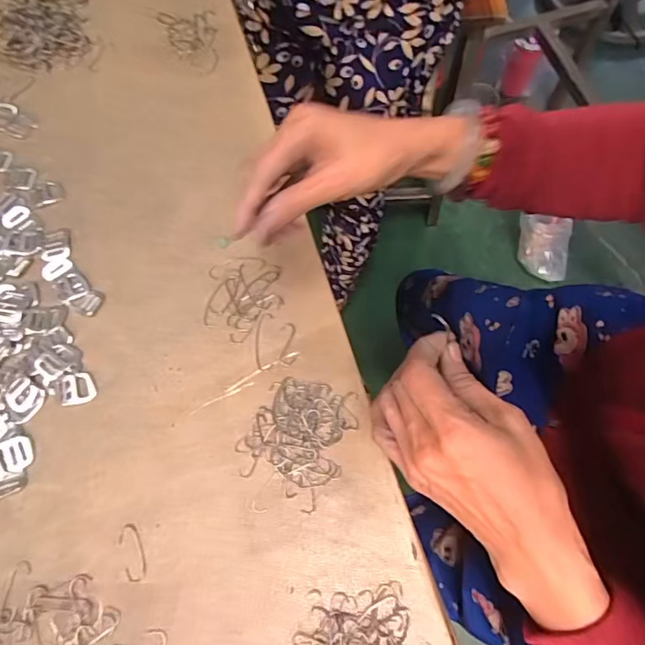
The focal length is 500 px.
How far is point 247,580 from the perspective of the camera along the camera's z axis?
0.36 m

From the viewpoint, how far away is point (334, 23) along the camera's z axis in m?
0.70

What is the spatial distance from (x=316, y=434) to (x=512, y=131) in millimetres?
262

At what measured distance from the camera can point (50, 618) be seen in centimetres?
35.5

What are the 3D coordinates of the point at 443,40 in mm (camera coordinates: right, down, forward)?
(187, -437, 768)

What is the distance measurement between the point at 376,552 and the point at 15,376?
1.091 ft

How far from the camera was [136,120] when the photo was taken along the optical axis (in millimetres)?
522

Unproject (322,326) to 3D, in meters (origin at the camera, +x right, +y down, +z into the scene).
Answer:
(0.000, 0.003, 0.431)

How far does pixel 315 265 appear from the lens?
44.7 centimetres

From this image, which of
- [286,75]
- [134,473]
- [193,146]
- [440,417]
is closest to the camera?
[440,417]

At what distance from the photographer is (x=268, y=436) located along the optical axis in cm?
39.7

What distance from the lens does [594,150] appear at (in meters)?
0.35

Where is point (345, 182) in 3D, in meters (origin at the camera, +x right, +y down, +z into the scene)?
(0.014, -0.086, 0.305)

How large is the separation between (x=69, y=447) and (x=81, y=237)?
0.20m

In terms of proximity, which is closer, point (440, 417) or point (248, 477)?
point (440, 417)

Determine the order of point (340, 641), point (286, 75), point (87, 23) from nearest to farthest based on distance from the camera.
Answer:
point (340, 641)
point (87, 23)
point (286, 75)

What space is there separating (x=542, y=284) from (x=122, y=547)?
4.109ft

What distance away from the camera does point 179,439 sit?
0.40 metres

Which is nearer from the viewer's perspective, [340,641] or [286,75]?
[340,641]

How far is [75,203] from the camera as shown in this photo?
1.605 ft

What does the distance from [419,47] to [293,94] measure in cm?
23.0

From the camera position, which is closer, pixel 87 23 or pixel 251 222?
pixel 251 222

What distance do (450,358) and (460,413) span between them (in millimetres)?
43
